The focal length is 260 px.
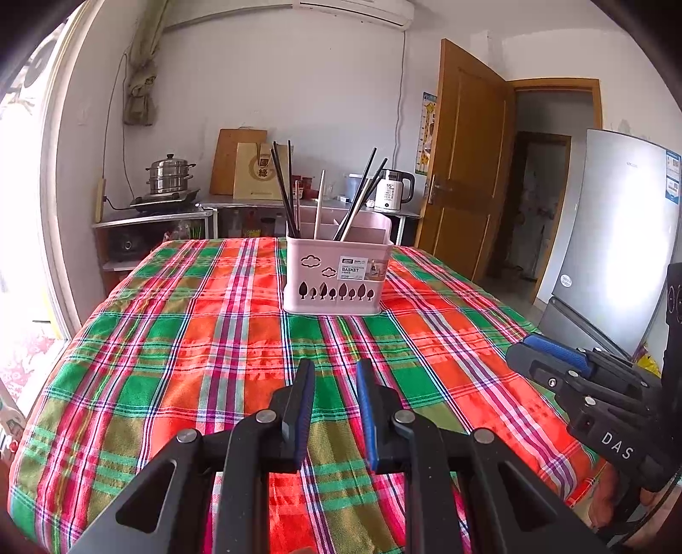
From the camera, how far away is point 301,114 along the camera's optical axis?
1378 millimetres

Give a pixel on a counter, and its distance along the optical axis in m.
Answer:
(245, 202), 1.185 m

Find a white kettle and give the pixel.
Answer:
(394, 192)

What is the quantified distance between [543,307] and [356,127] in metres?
2.64

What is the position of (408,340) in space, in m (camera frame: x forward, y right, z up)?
(0.346, 0.096, -0.057)

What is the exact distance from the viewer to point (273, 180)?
130.9cm

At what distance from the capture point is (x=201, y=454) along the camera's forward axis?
0.06 metres

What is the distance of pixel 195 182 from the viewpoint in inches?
54.61

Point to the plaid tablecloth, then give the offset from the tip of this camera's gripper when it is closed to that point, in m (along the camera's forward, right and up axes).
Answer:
(192, 341), offset (0.151, -0.177, -0.018)

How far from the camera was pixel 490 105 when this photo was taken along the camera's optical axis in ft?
3.93

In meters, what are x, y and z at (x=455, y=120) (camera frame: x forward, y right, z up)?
(1.195, 0.712, 1.072)

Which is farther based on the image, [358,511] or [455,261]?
[455,261]

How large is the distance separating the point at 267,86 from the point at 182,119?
583mm

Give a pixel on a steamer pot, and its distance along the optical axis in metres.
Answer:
[171, 175], 1.073 metres

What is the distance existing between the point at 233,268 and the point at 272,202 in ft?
3.03

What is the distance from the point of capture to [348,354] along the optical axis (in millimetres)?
305

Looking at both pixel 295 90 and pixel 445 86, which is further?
pixel 295 90

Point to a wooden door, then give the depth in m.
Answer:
[465, 166], 1.369 m

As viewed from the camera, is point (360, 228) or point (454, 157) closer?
point (360, 228)

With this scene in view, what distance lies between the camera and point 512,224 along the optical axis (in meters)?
2.85

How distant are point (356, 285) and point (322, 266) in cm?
5.9

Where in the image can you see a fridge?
(614,239)

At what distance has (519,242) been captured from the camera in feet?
9.95
